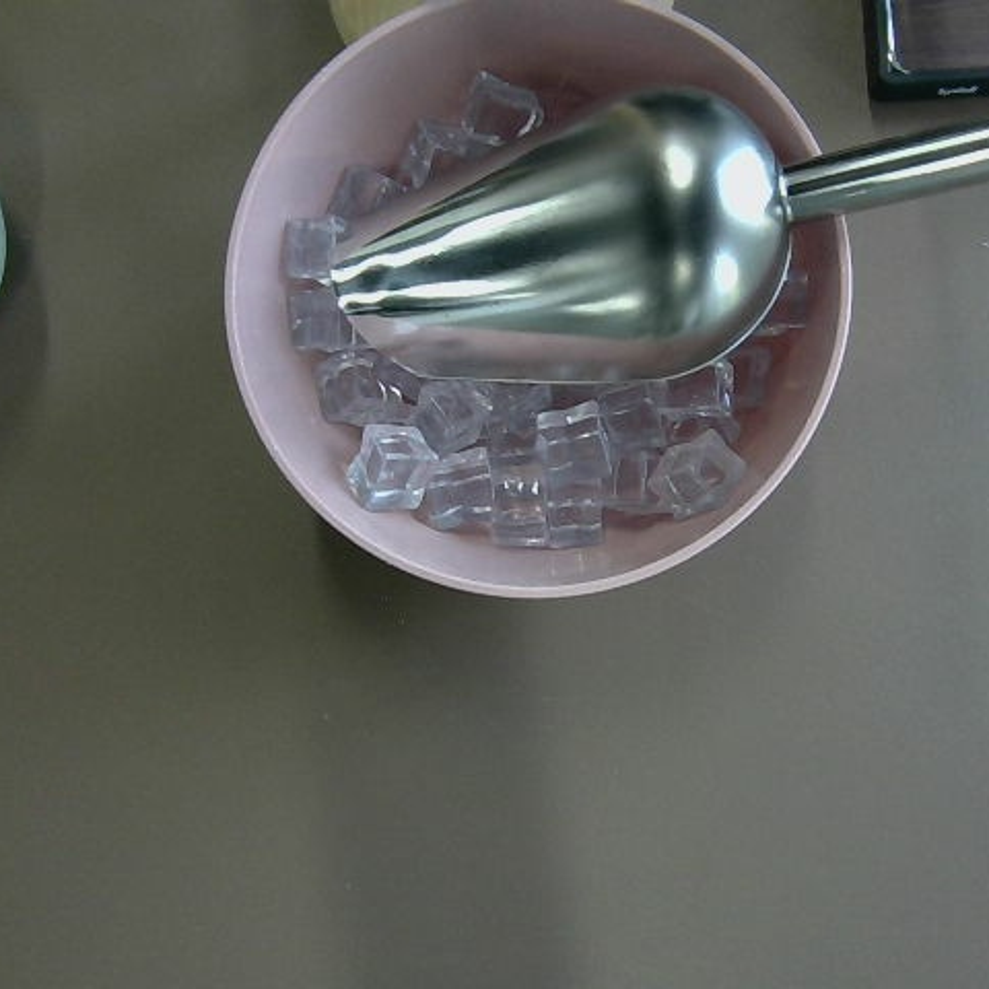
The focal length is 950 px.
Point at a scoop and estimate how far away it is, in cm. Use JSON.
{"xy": [612, 248], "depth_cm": 29.1}
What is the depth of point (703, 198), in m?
0.285
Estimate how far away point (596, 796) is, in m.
0.389
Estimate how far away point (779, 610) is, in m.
0.392
